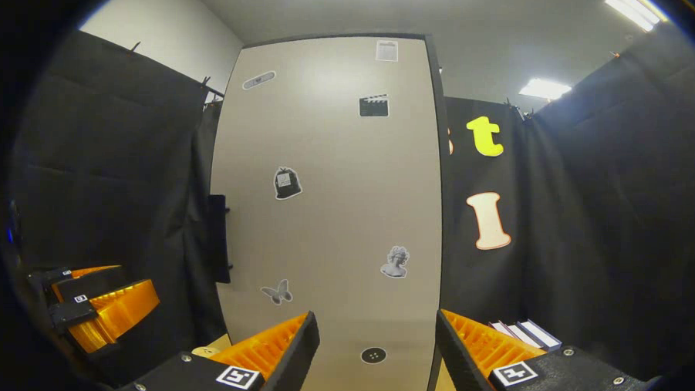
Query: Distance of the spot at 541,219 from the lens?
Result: 83.4 centimeters.
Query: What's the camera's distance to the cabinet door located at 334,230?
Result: 35.3 centimeters.
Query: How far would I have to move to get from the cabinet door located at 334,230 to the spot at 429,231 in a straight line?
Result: 13.9 centimeters.
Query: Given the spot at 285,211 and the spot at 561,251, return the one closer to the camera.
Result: The spot at 285,211.
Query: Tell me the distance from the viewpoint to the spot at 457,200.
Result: 120.3 centimeters.
